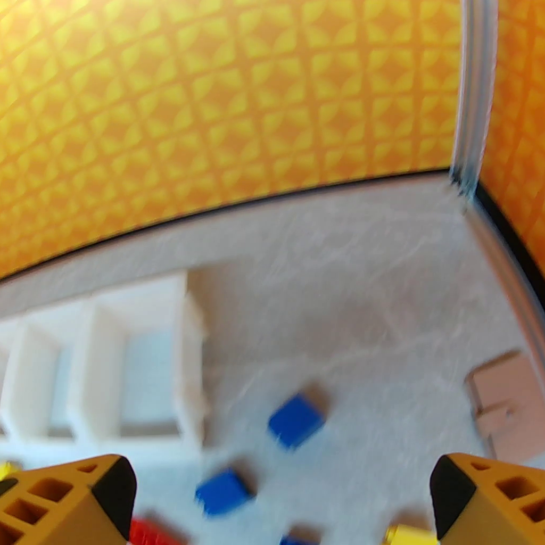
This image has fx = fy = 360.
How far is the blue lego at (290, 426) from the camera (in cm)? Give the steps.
Real span ≈ 4.2 cm
Edge pixels: (277, 438), (313, 405)
Apparent span = sqrt((313 - 277)^2 + (438 - 405)^2) = 49 px
Depth = focal length * real span / apparent span = 360 * 4.2 / 49 = 30.9 cm
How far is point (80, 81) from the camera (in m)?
0.346
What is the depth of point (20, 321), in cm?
36.9
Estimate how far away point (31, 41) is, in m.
0.275
